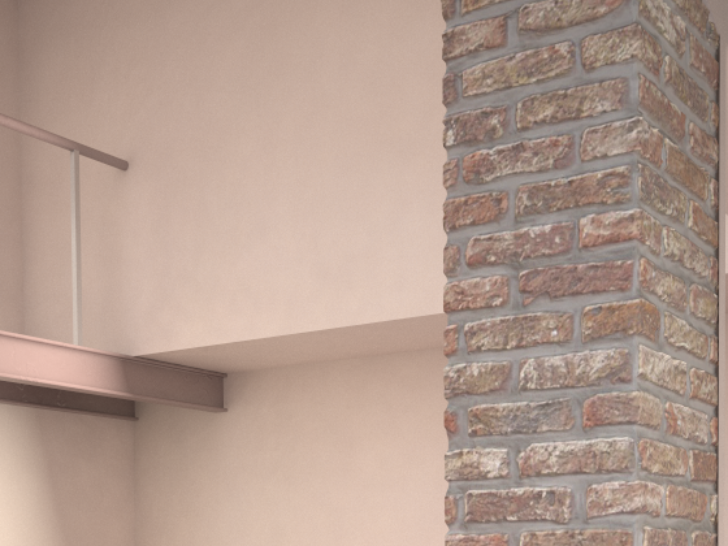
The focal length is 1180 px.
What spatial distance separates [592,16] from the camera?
7.36 feet

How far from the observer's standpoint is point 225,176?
235 inches

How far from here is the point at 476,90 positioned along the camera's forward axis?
236cm

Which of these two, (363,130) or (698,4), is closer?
(698,4)

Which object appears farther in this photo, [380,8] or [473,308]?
[380,8]

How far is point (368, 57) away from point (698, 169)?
3329 millimetres

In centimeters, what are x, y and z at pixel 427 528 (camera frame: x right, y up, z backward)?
(30, -122, -572)

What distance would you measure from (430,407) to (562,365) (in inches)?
148

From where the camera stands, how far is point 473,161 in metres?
2.33

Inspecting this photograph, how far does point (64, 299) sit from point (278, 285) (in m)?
1.46

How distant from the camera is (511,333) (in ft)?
7.25

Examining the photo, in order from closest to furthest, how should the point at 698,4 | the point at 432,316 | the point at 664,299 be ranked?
the point at 664,299
the point at 698,4
the point at 432,316

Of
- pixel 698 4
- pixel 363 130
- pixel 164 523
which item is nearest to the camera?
pixel 698 4

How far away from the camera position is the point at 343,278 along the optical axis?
5440mm

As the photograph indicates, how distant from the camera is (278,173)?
227 inches

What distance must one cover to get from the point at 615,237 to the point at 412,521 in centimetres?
387

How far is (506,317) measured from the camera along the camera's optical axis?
2217 mm

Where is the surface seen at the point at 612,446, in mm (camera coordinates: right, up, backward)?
(434, -291, -2043)

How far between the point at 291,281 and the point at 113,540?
84.9 inches

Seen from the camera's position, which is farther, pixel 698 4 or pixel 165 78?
pixel 165 78

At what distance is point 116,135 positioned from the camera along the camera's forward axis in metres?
6.46

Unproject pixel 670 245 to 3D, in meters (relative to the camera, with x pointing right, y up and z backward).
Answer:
(0.56, 0.05, -2.23)

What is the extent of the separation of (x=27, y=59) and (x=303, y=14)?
1.88 meters
